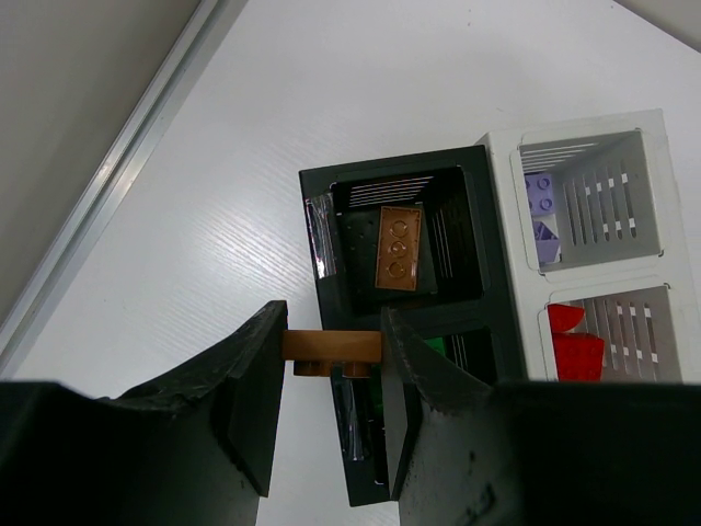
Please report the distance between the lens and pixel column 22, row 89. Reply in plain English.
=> About 29.6 cm from the camera.
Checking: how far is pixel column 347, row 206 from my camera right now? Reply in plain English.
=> The depth is 32.0 cm.
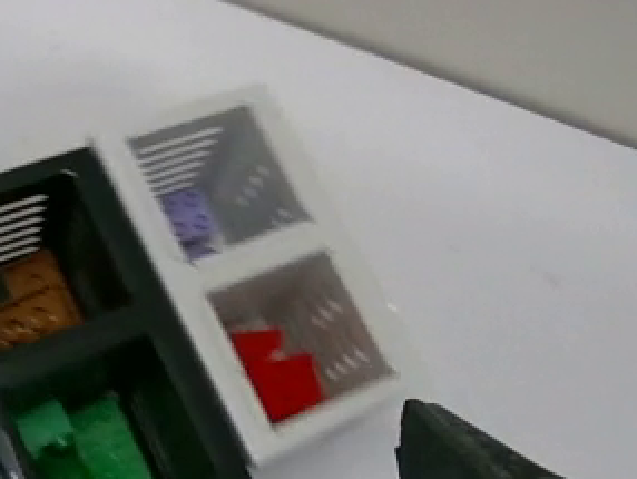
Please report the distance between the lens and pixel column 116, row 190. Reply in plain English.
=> About 43.7 cm from the camera.
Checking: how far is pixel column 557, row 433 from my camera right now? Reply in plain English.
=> The depth is 62.9 cm.
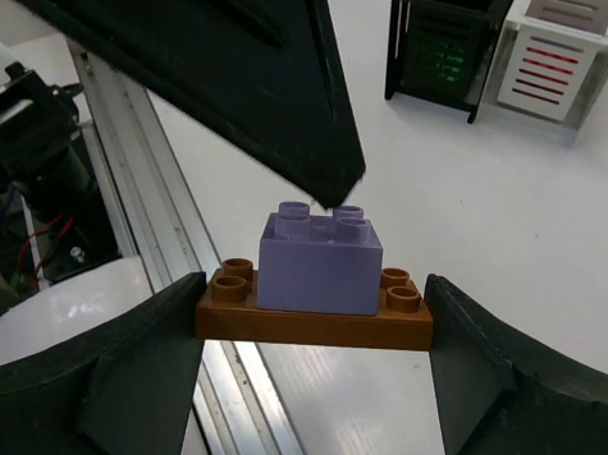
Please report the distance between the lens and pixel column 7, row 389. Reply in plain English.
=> About 6.7 cm from the camera.
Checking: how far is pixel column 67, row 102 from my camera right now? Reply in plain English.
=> The depth is 44.5 cm.
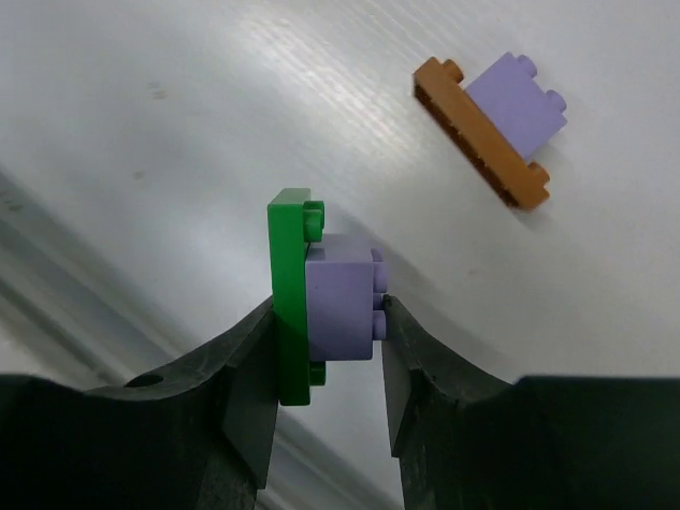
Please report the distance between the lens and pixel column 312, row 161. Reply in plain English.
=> About 18.7 cm from the camera.
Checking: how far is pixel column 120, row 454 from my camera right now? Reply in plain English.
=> The depth is 4.9 cm.
